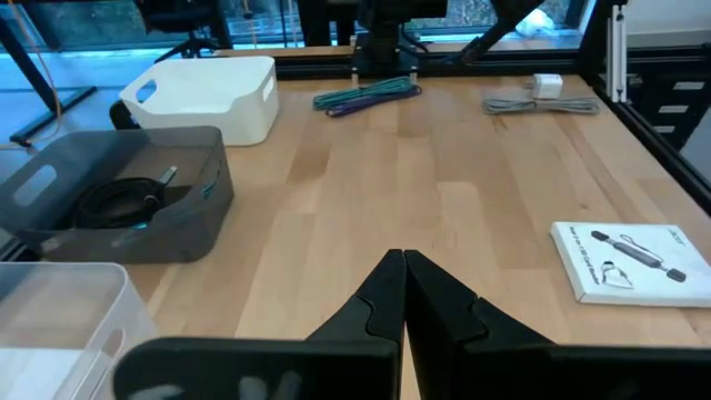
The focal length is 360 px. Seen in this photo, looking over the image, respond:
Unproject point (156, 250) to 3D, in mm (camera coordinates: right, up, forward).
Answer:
(-201, -46, 354)

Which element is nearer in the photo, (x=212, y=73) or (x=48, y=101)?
(x=212, y=73)

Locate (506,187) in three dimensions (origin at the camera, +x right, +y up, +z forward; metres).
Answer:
(0.176, 0.020, 0.430)

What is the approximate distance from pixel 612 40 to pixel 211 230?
0.67 metres

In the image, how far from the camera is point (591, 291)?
302mm

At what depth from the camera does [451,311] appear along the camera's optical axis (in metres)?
0.07

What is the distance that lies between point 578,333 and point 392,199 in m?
0.22

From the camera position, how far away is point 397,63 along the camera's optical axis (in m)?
0.66

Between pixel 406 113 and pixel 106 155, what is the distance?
420 millimetres

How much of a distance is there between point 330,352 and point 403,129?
522 millimetres

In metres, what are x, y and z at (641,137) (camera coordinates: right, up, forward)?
(0.398, 0.094, 0.501)

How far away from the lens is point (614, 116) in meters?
0.54

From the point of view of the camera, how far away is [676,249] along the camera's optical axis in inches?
12.90

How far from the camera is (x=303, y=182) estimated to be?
1.494 feet

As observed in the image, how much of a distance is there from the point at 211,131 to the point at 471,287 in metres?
0.32

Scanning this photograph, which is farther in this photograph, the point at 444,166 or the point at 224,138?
the point at 224,138

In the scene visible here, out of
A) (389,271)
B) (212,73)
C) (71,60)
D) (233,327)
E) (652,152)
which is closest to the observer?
(389,271)

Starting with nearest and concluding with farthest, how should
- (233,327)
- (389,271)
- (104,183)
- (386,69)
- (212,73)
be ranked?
(389,271), (233,327), (104,183), (212,73), (386,69)

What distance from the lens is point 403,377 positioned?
273 millimetres

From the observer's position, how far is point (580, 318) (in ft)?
0.99

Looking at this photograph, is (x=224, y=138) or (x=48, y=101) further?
(x=48, y=101)

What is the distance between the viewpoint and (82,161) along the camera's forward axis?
0.43 m

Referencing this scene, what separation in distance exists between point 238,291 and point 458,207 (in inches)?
9.83
